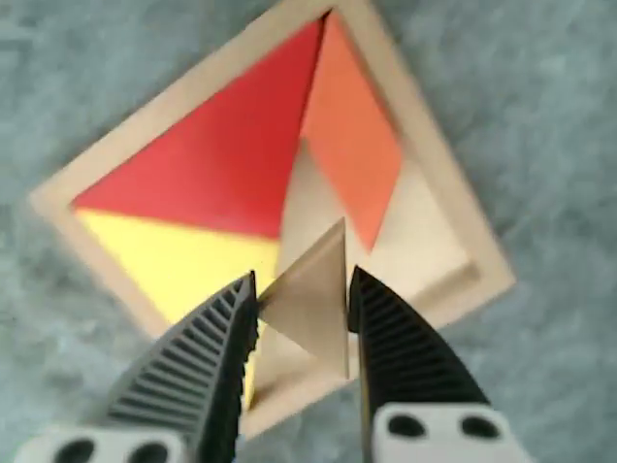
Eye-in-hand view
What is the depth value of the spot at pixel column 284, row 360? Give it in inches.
It's about 6.8 in away.
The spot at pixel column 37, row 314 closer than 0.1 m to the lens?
No.
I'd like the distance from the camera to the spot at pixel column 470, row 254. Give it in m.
Looks like 0.161 m.
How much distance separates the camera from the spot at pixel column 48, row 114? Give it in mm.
It's 145 mm away.
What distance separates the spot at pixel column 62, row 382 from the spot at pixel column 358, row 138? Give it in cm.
It comes to 14.9 cm.
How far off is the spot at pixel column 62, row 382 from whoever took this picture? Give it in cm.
17.5 cm from the camera.
